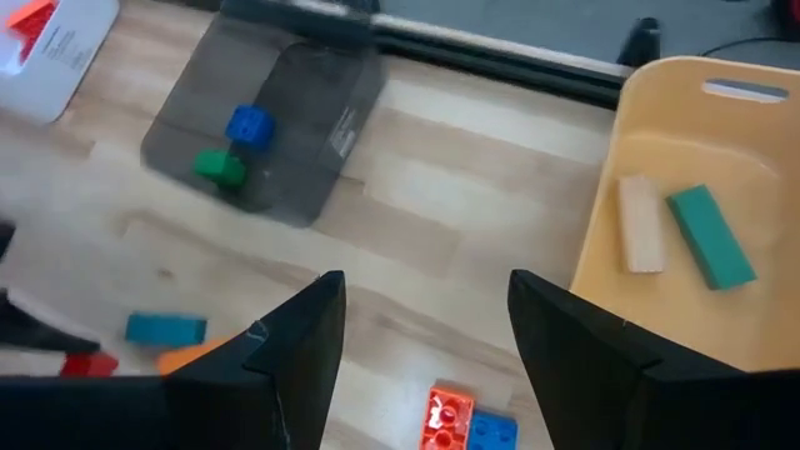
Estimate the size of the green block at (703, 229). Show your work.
True size ≈ 7.2 cm
Edge pixels: (683, 192), (735, 286)
Size in the image = sqrt((735 - 683)^2 + (286 - 192)^2) = 107 px
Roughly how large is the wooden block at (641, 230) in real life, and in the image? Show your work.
True size ≈ 7.3 cm
Edge pixels: (636, 175), (646, 272)
Size in the image = sqrt((646 - 636)^2 + (272 - 175)^2) = 98 px
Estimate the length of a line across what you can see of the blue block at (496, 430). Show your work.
True size ≈ 3.2 cm
Edge pixels: (470, 430), (516, 430)
Size in the image = 516 - 470 = 46 px
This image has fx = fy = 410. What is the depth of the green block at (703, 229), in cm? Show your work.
Depth = focal length * true size / size in the image = 410 * 7.2 / 107 = 27.6 cm
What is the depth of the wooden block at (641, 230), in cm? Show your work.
Depth = focal length * true size / size in the image = 410 * 7.3 / 98 = 30.5 cm
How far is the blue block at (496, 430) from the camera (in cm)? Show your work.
Depth = focal length * true size / size in the image = 410 * 3.2 / 46 = 28.5 cm
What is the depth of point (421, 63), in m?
0.386
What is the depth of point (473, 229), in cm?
33.8
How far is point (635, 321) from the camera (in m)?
0.294
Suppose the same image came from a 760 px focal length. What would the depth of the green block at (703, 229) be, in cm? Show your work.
Depth = focal length * true size / size in the image = 760 * 7.2 / 107 = 51.1 cm
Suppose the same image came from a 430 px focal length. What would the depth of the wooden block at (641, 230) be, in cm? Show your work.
Depth = focal length * true size / size in the image = 430 * 7.3 / 98 = 32.0 cm
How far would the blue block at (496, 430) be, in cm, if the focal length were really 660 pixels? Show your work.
Depth = focal length * true size / size in the image = 660 * 3.2 / 46 = 45.9 cm
